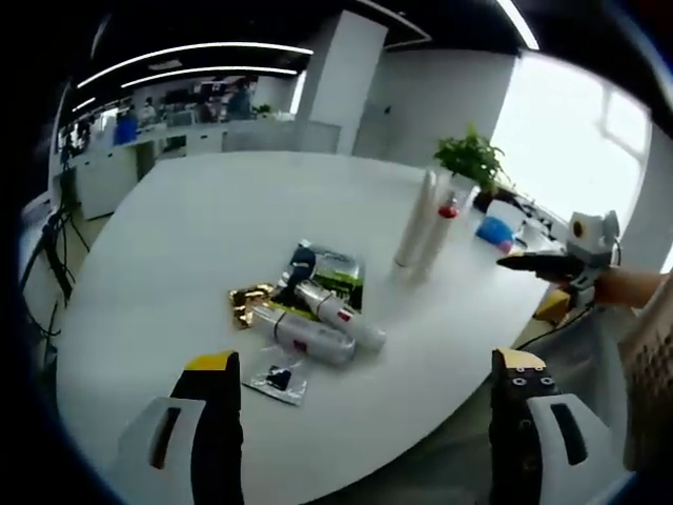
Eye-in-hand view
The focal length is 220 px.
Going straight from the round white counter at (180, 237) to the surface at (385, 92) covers 3520 millimeters.
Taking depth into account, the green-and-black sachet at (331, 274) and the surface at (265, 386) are 191 millimeters apart.
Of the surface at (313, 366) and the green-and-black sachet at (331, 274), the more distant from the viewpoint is the green-and-black sachet at (331, 274).
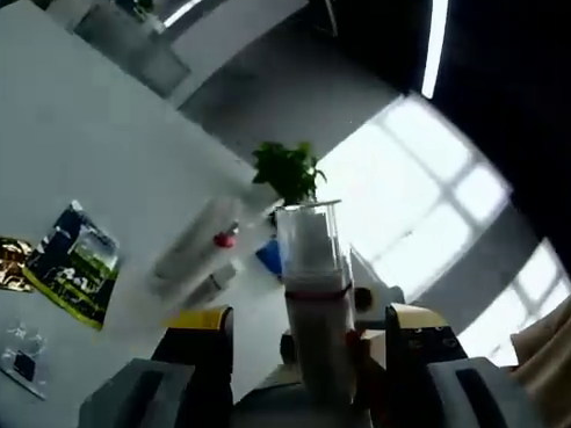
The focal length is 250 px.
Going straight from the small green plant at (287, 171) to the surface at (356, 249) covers 1449 millimeters.
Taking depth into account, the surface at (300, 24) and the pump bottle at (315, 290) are 4025 millimeters apart.
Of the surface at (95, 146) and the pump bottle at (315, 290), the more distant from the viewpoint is the surface at (95, 146).
